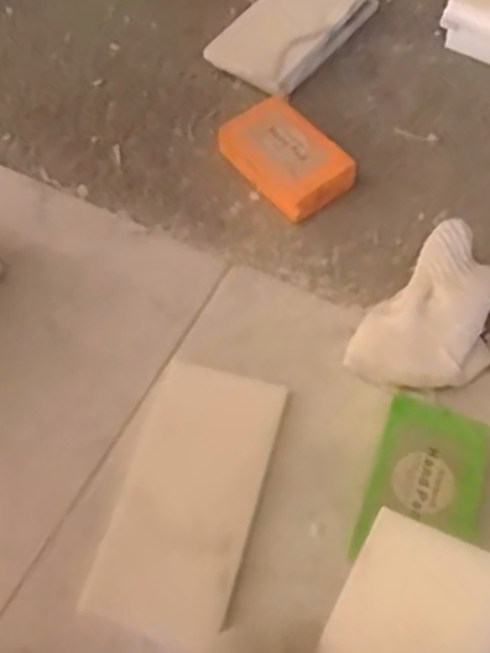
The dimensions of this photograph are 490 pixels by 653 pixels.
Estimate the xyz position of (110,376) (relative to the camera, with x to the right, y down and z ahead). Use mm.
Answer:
(-84, 30, 509)

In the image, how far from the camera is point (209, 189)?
0.60m

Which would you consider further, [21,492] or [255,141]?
[255,141]

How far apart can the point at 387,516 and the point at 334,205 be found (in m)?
0.26

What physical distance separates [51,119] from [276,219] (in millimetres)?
215

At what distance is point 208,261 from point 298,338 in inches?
3.56

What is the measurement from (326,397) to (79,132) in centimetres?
30.3

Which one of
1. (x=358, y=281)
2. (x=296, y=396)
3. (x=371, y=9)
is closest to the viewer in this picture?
(x=296, y=396)

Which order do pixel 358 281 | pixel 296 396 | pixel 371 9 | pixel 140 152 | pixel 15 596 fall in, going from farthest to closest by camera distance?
pixel 371 9 > pixel 140 152 > pixel 358 281 > pixel 296 396 > pixel 15 596

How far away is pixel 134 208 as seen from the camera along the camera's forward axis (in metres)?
0.59

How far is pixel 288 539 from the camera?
18.07 inches

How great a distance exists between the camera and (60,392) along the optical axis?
50.6 centimetres

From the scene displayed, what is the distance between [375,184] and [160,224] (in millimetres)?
167

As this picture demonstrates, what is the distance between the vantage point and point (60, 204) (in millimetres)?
589

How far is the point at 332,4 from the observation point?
0.66 meters

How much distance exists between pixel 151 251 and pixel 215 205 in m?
0.06

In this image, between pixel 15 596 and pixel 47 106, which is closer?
pixel 15 596

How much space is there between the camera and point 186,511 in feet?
1.50

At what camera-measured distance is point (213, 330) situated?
521 mm

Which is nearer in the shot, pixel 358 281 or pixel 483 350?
pixel 483 350

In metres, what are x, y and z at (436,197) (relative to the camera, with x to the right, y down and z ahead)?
(0.145, -0.098, 0.586)

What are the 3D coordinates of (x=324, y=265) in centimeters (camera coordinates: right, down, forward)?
(5.7, -4.4, 55.9)

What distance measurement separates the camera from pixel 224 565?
442mm
